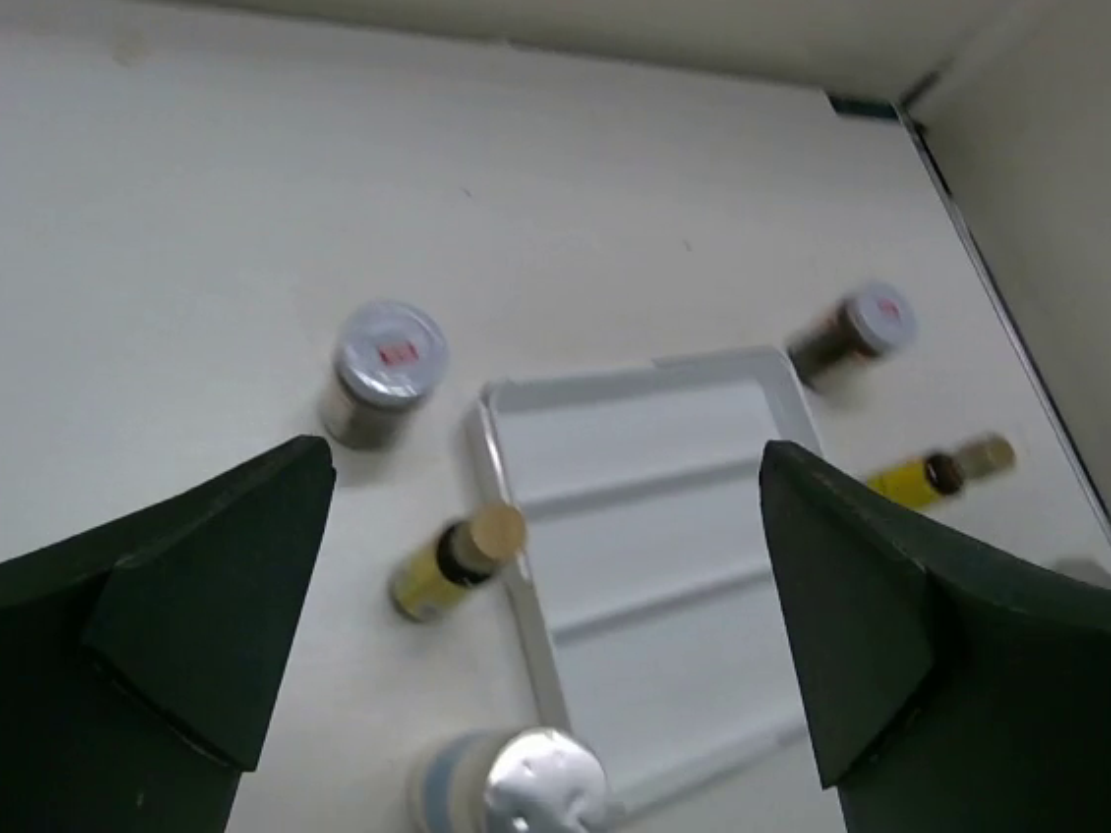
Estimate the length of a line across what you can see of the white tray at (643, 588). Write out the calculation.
Real size ≈ 27.7 cm
Edges: (627, 372), (728, 770)
Apparent size = √((728 − 627)² + (770 − 372)²) = 411 px
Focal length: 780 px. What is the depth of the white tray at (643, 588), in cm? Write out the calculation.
Depth = focal length × real size / apparent size = 780 × 27.7 / 411 = 52.6 cm
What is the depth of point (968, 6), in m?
0.844
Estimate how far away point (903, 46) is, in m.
0.881
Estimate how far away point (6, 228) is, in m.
0.473
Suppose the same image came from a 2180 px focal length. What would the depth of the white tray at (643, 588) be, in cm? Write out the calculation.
Depth = focal length × real size / apparent size = 2180 × 27.7 / 411 = 146.9 cm
